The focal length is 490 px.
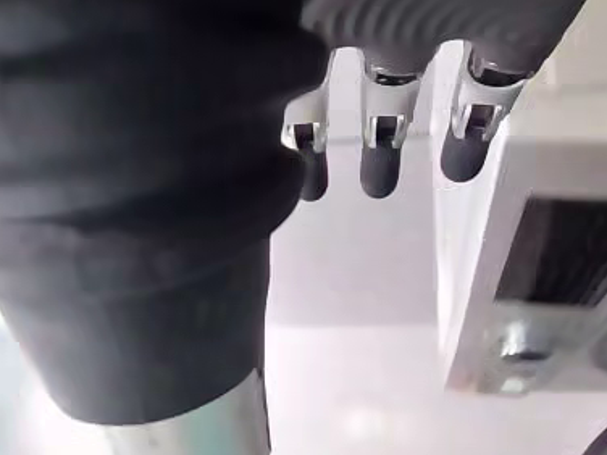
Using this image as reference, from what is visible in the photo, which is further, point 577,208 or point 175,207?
point 577,208

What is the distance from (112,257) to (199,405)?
0.98 inches

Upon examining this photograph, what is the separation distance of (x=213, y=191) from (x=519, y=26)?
0.219 feet

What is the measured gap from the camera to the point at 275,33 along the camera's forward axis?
5.7 cm

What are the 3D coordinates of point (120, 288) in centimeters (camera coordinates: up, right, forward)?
(-0.7, -2.1, 5.6)

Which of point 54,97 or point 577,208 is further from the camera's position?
point 577,208

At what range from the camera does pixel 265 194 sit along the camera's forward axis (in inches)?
2.50

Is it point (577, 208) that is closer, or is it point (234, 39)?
point (234, 39)

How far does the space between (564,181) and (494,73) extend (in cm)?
21.1

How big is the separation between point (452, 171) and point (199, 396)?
5.22 inches

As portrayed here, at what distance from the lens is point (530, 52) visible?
10.0 centimetres

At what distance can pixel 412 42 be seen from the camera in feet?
0.303

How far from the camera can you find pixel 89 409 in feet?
0.205

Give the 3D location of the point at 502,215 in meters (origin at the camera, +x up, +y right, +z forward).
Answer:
(0.008, 0.135, 0.329)

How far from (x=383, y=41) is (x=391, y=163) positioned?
9.6cm

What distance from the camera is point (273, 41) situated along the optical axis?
5.7cm

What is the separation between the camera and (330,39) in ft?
0.282

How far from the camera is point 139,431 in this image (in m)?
0.064

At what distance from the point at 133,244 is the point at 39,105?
16 millimetres

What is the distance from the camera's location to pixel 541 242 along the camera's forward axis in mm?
340

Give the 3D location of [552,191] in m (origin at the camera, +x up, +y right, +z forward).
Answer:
(0.022, 0.153, 0.299)
